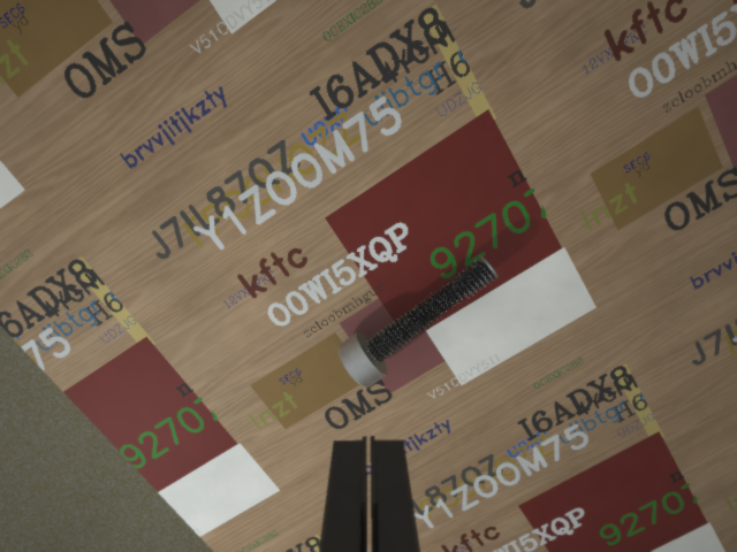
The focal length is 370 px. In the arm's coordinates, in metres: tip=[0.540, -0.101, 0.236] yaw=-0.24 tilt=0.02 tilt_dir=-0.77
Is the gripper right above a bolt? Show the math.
Bolt: at (374, 351)
Going straight down, the gripper lands at: (363, 280)
Error right in the picture ≈ 0.007 m
Error up in the picture ≈ -0.047 m
Picture right, in the arm's axes = (cos(yaw), sin(yaw)) = (cos(-0.24), sin(-0.24)) = (0.971, -0.238)
Picture up, in the arm's axes = (-sin(yaw), cos(yaw)) = (0.238, 0.971)
Move = error right × picture right + error up × picture up = 0.007 × (0.971, -0.238) + (-0.047) × (0.238, 0.971) = (-0.004, -0.047) m
Target = tip + move = (0.540, -0.101) + (-0.004, -0.047) = (0.536, -0.148) m
Length of the move = √((-0.004)² + (-0.047)²) = 0.047 m
Lined up (within 0.02 m)? 0.047 ≥ 0.02, so no
